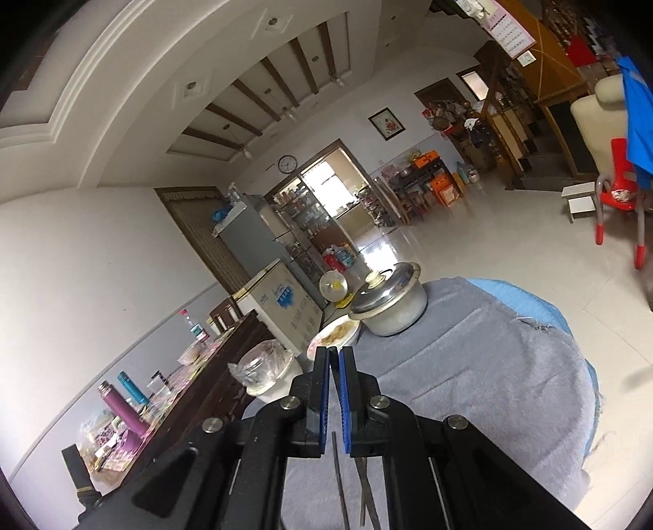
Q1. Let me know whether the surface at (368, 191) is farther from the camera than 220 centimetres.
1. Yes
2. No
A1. 1.

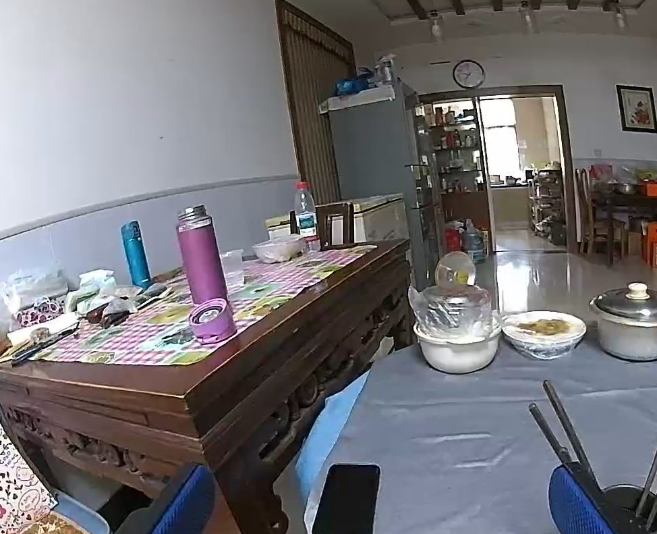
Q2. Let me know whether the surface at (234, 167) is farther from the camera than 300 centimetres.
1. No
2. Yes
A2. 1.

